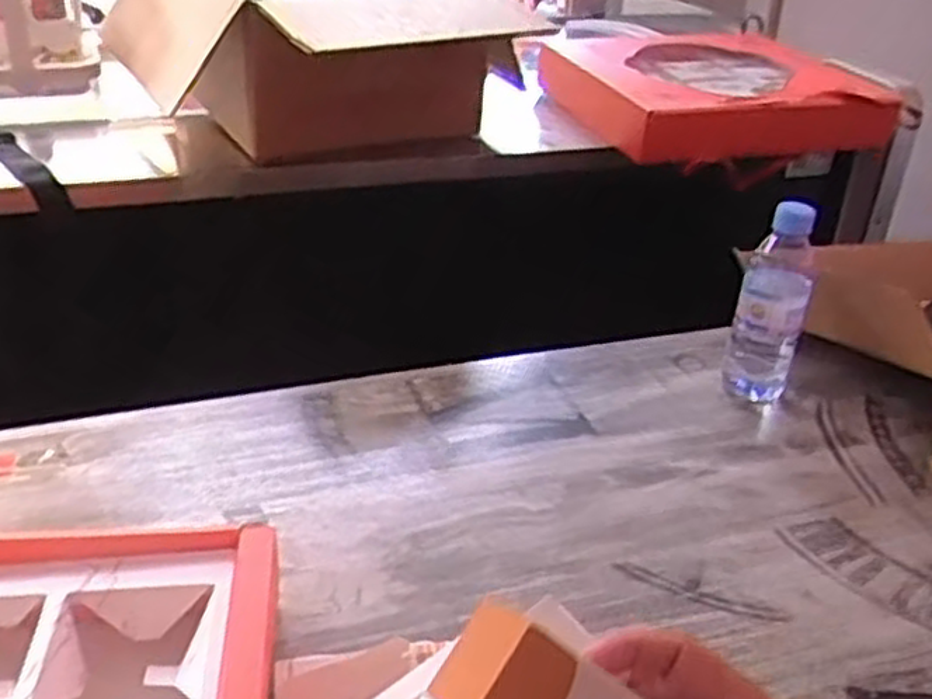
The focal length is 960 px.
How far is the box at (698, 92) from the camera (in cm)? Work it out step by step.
Edges: (552, 98), (902, 98)
True span ≈ 47.7 cm
Span in pixels = 902 - 552 = 350 px
Depth = focal length × true span / span in pixels = 960 × 47.7 / 350 = 130.8 cm
